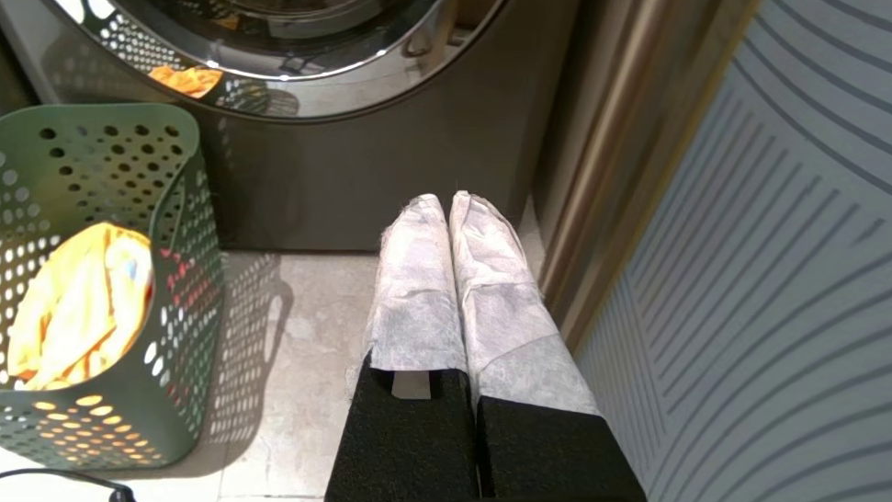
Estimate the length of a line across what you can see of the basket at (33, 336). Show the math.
Actual size ≈ 39.9 cm
Edge pixels: (33, 108), (33, 460)
Size in pixels = 460 - 108 = 352 px
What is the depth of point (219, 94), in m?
0.687
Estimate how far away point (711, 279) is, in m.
0.301
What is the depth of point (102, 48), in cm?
65.7
